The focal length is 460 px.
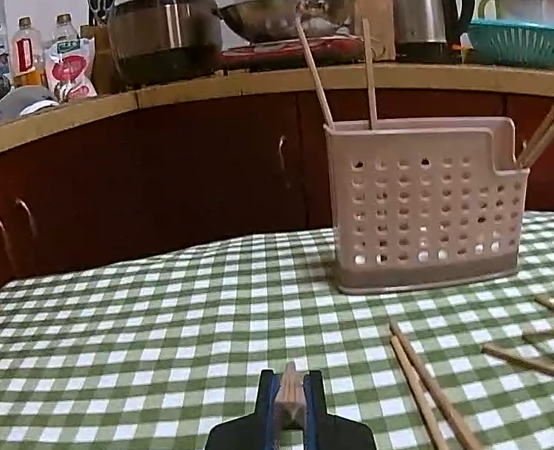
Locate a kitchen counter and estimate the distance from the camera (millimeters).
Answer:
(217, 91), 830 millimeters

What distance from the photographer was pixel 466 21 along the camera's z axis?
31.26 inches

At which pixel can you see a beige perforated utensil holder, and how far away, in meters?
(428, 209), 0.365 meters

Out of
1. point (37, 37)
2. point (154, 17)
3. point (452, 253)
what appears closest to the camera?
point (452, 253)

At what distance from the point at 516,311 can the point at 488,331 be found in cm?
4.2

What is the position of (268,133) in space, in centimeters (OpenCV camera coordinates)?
(-1.5, -17.0, 83.0)

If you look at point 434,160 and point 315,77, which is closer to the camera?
point 434,160

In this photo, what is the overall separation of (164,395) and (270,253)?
0.770ft

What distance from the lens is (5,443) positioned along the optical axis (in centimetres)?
24.4

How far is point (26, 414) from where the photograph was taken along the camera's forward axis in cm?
27.3

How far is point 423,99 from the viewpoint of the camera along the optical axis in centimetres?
71.1

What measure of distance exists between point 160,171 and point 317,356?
716 millimetres

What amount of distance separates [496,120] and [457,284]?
0.163 m

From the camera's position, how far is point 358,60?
958mm

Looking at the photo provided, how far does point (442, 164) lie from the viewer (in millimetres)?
352

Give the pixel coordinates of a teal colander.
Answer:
(521, 43)

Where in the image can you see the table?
(115,357)

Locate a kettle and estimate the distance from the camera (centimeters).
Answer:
(431,12), 82.6 centimeters

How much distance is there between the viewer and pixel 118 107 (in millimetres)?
847

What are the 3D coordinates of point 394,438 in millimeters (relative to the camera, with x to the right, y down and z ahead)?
(67, 121, 233)

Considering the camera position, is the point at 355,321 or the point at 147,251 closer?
the point at 355,321

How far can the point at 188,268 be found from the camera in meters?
0.483
